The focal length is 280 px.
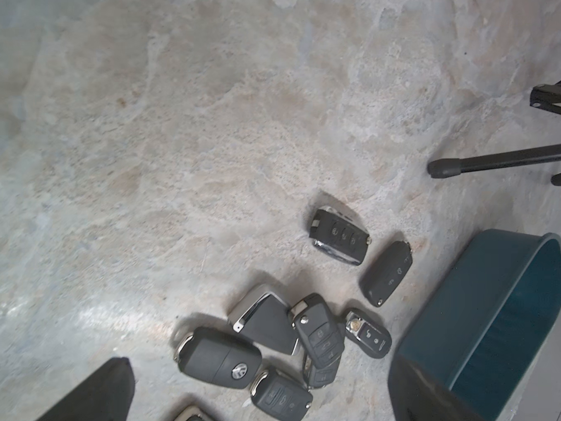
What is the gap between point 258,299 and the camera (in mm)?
205

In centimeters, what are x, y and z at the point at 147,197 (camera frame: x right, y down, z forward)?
(-8.2, -0.7, 16.4)

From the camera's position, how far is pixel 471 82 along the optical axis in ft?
0.984

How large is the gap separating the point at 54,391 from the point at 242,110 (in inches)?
7.91

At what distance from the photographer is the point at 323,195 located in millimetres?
233

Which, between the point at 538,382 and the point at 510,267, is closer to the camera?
the point at 510,267

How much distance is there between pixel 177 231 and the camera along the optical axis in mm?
178

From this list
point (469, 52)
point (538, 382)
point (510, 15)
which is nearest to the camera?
point (469, 52)

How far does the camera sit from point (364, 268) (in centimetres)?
28.0

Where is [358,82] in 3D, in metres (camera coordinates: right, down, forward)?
(0.061, -0.095, 0.227)

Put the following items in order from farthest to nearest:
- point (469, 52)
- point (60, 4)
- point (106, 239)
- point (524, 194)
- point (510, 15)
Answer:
point (524, 194)
point (510, 15)
point (469, 52)
point (106, 239)
point (60, 4)

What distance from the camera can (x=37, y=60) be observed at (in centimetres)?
12.6

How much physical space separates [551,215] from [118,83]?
2.051 ft

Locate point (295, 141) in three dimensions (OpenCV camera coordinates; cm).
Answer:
(1.0, -4.8, 20.9)

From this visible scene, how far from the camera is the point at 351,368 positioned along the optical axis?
0.304 metres

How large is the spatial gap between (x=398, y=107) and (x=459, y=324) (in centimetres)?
22.2

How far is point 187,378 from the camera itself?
205 millimetres

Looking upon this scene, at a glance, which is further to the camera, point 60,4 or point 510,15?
point 510,15

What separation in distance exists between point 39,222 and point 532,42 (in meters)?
0.500

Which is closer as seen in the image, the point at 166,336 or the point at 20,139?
the point at 20,139

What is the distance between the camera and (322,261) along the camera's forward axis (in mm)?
249

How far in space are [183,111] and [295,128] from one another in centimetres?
8.1

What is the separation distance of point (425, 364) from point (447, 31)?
1.007 feet
